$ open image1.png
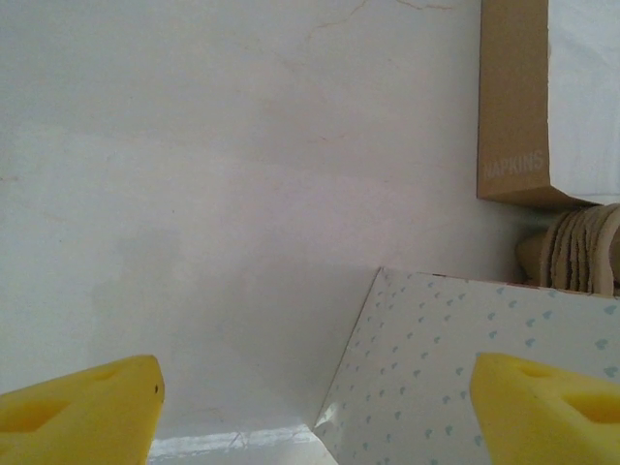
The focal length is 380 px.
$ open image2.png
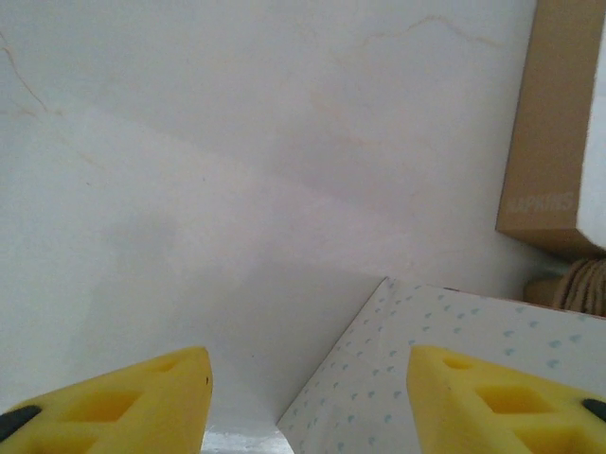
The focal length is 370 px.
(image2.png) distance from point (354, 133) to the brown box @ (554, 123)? Straight line: 14.6 centimeters.
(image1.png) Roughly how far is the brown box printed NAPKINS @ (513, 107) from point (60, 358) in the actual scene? That's roughly 30.8 centimeters.
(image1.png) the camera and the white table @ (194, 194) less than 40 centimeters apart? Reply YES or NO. YES.
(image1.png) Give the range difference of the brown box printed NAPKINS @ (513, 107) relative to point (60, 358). 7.6 centimeters, approximately.
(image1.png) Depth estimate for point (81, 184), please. It's roughly 18.9 centimeters from the lens.
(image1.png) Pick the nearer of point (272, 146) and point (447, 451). Point (447, 451) is nearer.
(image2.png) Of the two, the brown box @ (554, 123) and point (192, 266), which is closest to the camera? That's point (192, 266).
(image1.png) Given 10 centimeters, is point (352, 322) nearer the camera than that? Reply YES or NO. NO.
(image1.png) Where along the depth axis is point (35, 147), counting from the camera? It's about 18.2 centimeters away.
